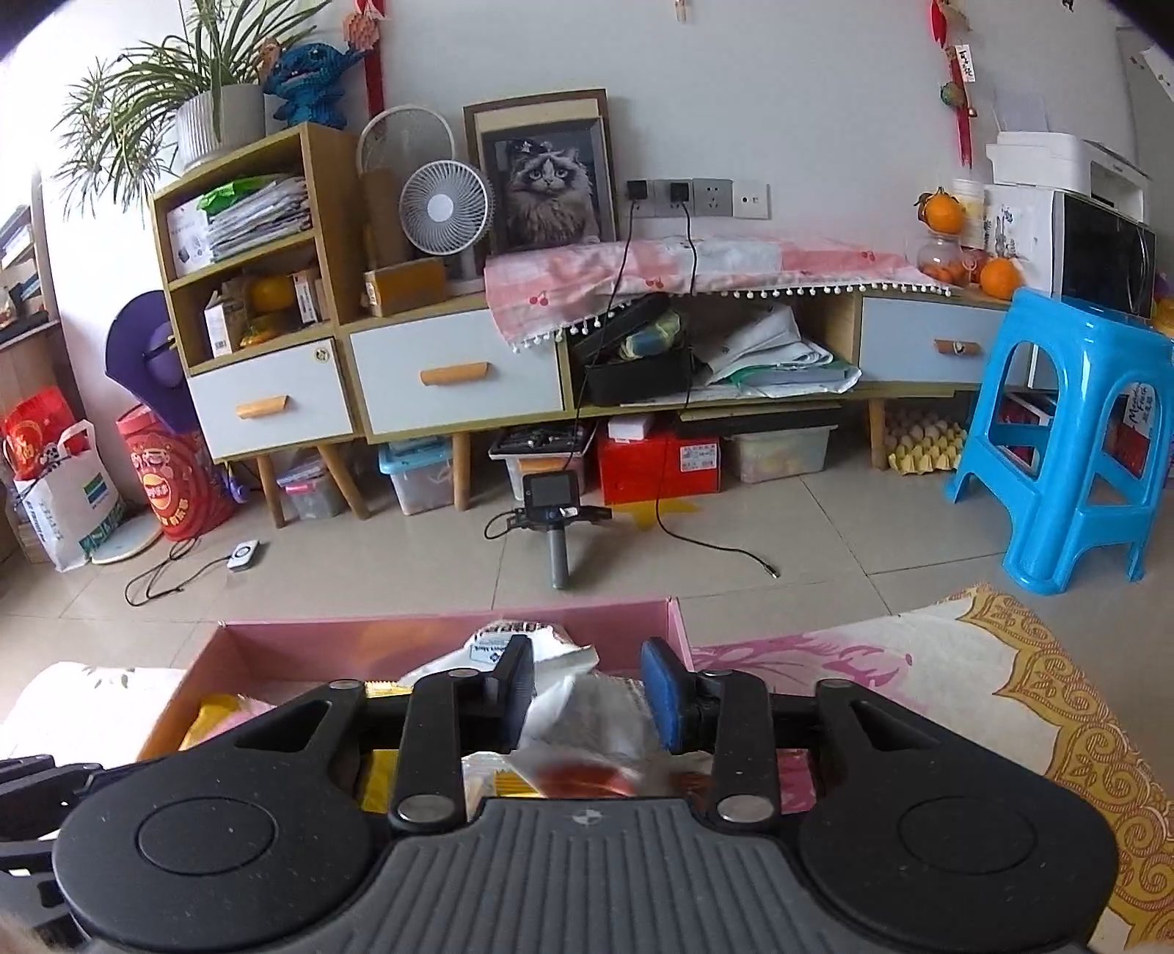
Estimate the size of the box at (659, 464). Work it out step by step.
Physical size ≈ 22.8 cm
Edge pixels: (600, 471), (719, 458)
Size in pixels = √((719 - 600)² + (471 - 458)²) = 120 px
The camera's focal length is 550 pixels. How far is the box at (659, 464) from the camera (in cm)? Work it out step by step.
Distance = focal length × physical size / size in pixels = 550 × 22.8 / 120 = 104.5 cm
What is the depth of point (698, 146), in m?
0.939
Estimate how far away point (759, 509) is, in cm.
98.2
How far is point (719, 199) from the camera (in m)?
1.000
